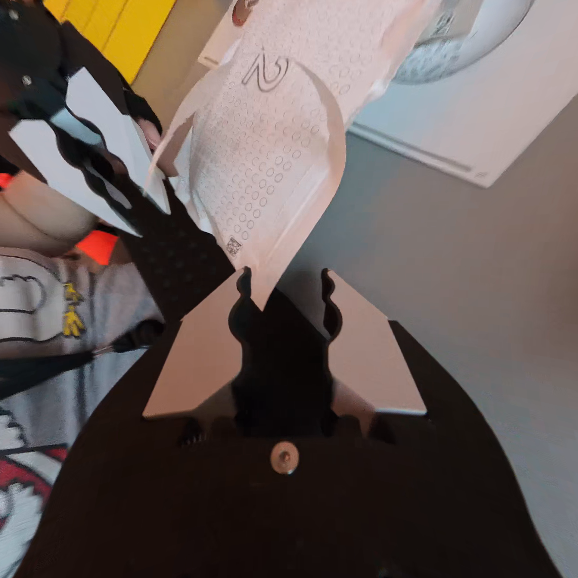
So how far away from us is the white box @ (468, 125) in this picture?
14.5 cm
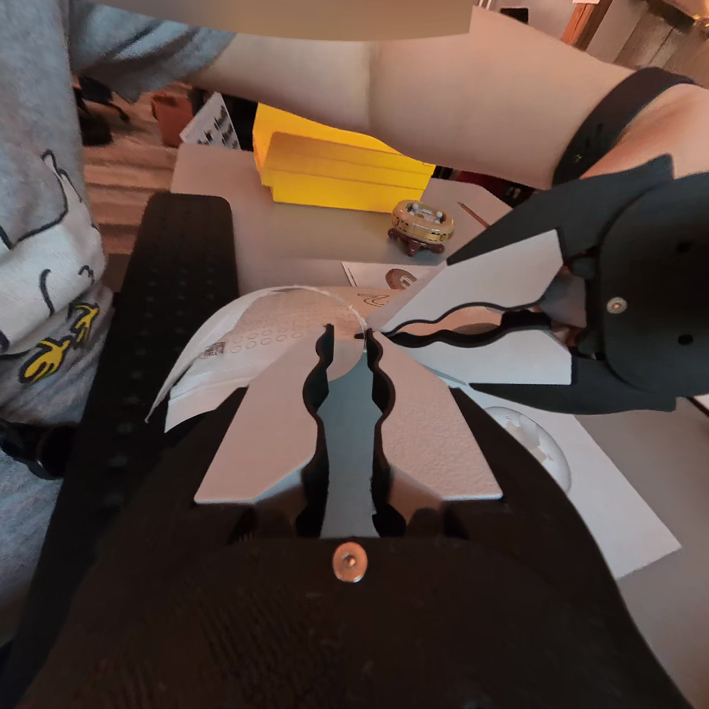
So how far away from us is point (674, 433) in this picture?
31.6 cm
